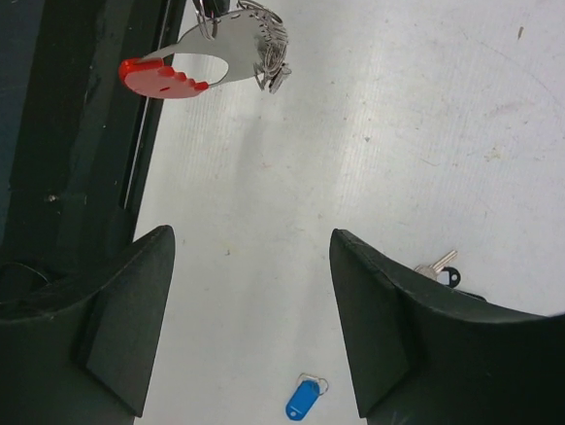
If I stand where the camera is, which way do I move my hand to go from the blue key seen at column 305, row 396 to the silver key seen at column 441, row 264, left or right?
Answer:
Right.
Bucketing x into two bins where bin 0 is the left half, which does the silver key seen at column 441, row 264 fall in, column 1 or column 0?
Answer:
Column 1.
Reading the image line by line, starting at the top like a page of text, which of the blue key seen at column 305, row 396 or the silver key seen at column 441, row 264 comes later?
Answer:
The blue key.
